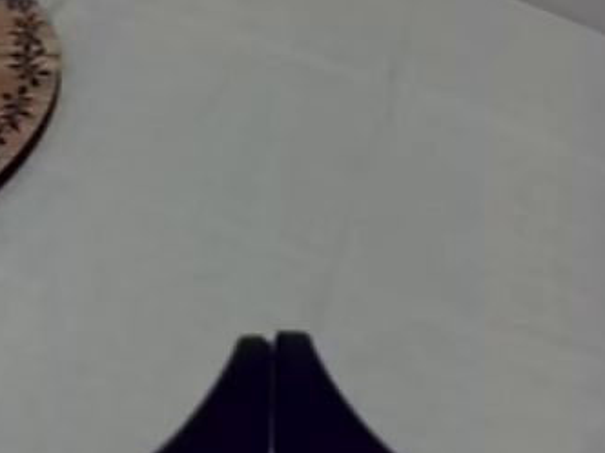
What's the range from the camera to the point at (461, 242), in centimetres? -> 37.5
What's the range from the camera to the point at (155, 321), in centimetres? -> 29.9
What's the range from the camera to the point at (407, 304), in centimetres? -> 33.8
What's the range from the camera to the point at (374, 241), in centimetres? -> 36.0
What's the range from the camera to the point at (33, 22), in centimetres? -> 40.7
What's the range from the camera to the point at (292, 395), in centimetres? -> 9.4
